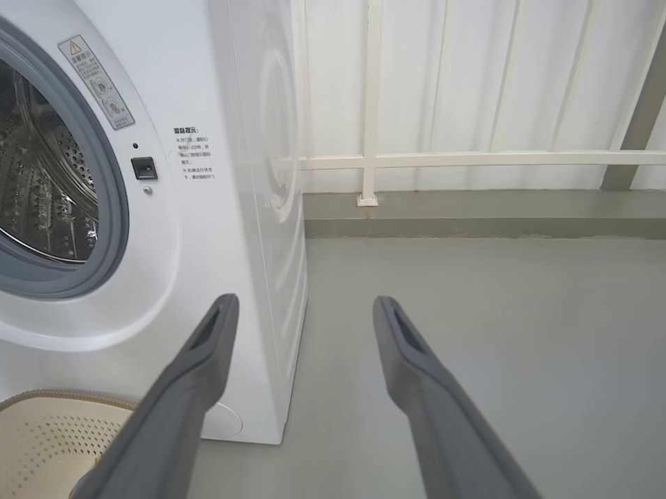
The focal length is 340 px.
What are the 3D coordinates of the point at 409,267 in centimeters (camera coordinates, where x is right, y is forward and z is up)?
(20.4, 94.7, -4.8)

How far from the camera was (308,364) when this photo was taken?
0.665 metres

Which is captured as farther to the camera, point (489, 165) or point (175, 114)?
point (489, 165)

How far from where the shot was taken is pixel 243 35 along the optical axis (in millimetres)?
304

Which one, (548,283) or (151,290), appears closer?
(151,290)

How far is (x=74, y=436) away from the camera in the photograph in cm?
48.8

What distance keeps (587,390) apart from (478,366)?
6.80 inches

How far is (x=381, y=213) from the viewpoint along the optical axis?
1.077 metres

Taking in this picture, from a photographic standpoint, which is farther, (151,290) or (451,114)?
(451,114)

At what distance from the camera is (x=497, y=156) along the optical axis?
1.062 meters

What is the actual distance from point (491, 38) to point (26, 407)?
129.1cm

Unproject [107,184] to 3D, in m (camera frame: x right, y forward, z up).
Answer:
(-0.228, 0.321, 0.066)

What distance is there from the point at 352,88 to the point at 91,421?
977mm

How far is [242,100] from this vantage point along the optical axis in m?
0.306

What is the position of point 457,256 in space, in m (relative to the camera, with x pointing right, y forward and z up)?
(0.341, 0.985, -0.021)

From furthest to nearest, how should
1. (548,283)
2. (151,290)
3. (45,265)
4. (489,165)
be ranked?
(489,165)
(548,283)
(45,265)
(151,290)

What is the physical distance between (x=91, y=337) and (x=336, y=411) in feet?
1.310

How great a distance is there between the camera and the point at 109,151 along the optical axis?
12.07 inches

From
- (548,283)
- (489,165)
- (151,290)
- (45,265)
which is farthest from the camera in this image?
(489,165)

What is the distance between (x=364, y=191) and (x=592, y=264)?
631 mm

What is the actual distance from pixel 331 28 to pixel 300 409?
927 millimetres

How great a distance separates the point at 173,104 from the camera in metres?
0.265

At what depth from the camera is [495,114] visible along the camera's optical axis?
3.398 ft
